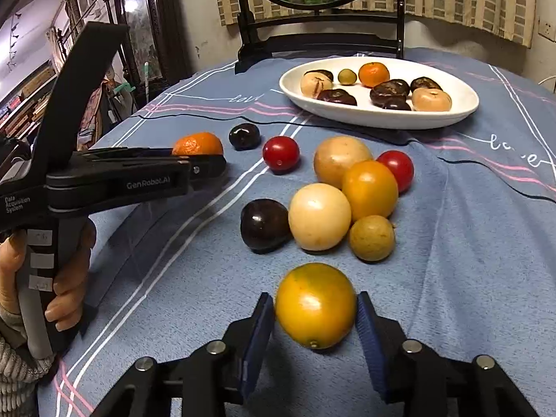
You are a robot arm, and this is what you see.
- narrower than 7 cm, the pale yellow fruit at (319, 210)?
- Yes
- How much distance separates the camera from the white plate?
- Roughly 20.0 cm
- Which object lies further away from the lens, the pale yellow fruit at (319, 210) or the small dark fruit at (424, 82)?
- The small dark fruit
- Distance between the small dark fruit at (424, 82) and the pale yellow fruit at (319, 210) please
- Roughly 24.7 cm
